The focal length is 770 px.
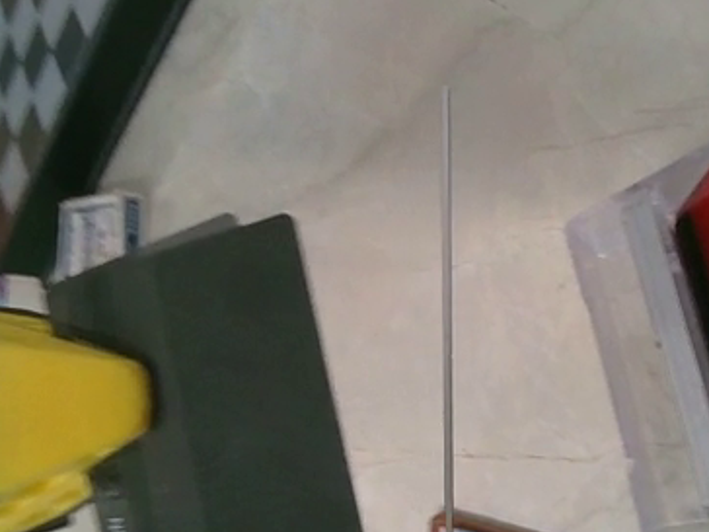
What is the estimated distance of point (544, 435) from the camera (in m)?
0.29

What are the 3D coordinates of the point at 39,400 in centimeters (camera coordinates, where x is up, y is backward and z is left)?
(-2.8, -16.1, 6.3)

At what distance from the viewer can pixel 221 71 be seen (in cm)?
47.6

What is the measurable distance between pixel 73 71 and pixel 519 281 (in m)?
0.36

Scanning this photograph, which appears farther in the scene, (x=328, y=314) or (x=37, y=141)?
(x=37, y=141)

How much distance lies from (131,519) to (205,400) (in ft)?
0.11

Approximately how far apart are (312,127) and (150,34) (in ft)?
0.56

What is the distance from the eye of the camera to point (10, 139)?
1.988ft

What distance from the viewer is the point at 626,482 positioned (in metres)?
0.26

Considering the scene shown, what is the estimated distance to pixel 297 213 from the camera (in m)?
0.41

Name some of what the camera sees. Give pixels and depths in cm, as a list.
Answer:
- dark grey card [215,421]: 16.2 cm

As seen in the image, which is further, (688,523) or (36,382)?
(688,523)

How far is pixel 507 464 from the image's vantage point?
299 millimetres

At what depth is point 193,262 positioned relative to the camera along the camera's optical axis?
167mm

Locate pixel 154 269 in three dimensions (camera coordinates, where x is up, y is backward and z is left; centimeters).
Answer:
(-0.1, -17.1, 4.3)

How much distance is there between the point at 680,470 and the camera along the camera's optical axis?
0.801 ft

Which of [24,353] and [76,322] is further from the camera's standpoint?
[76,322]

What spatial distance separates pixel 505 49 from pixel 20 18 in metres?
0.43
